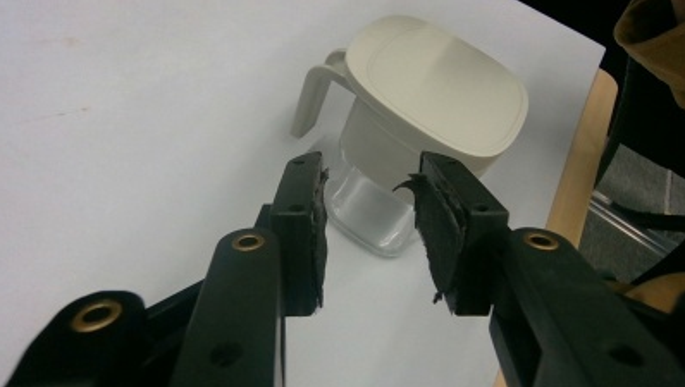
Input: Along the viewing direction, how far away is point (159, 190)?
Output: about 234 millimeters
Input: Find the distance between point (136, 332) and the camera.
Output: about 59 millimeters
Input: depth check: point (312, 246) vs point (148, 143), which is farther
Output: point (148, 143)
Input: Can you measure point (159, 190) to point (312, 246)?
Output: about 187 millimeters
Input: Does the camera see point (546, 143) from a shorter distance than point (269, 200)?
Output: no
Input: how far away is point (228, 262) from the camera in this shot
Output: about 69 millimeters
